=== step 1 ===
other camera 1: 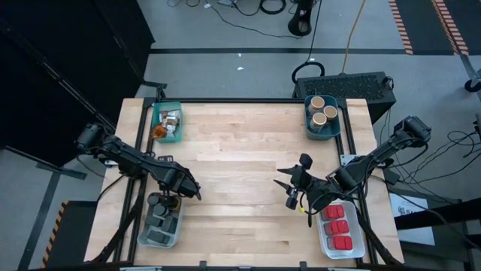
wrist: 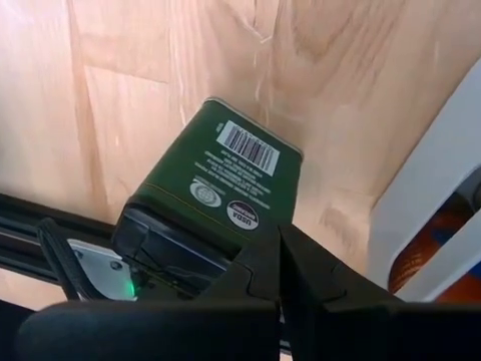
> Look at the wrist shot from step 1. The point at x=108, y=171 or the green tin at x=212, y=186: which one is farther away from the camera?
the point at x=108, y=171
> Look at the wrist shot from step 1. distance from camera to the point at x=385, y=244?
About 0.140 metres from the camera.
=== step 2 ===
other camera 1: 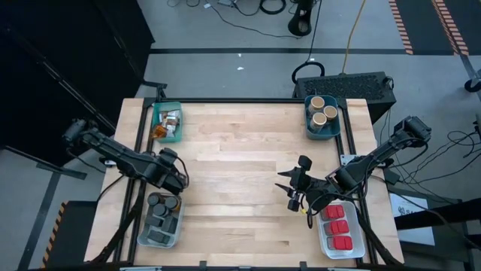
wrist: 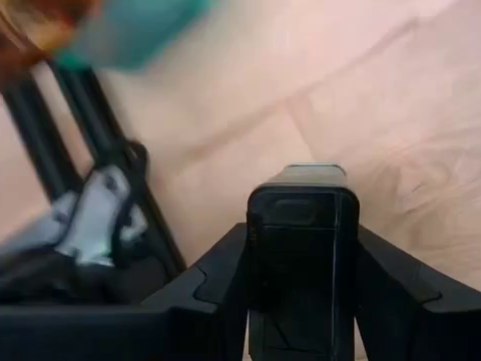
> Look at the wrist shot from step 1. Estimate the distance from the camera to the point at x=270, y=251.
0.080 metres or so.
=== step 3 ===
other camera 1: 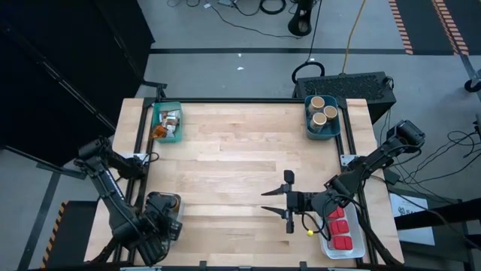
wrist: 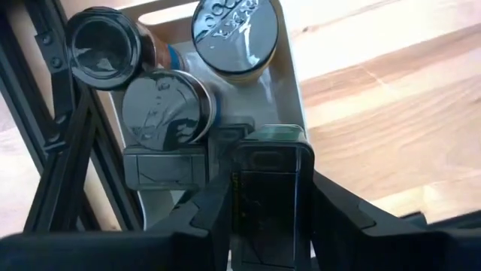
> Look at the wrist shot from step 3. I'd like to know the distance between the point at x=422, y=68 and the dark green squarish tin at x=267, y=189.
I get 0.234 metres.
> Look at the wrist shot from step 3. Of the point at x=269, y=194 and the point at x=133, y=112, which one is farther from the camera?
The farther one is the point at x=133, y=112.
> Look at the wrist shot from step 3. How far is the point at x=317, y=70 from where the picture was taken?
Estimated at 0.235 metres.
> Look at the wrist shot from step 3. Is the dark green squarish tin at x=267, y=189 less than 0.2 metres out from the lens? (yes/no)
Yes.
